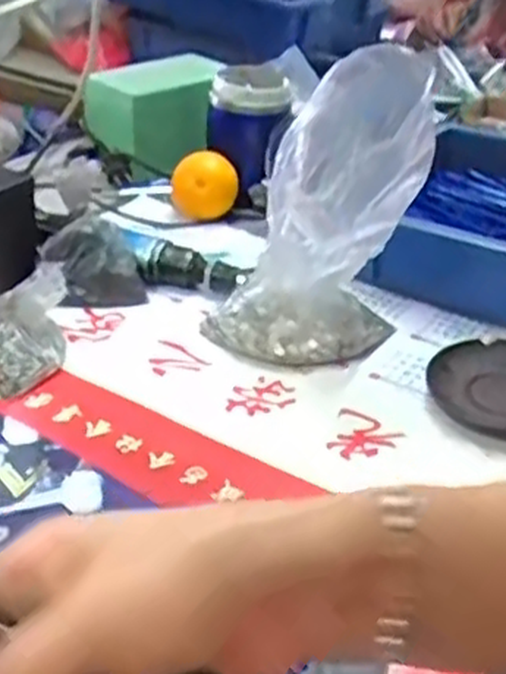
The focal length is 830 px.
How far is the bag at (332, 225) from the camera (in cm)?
57.9
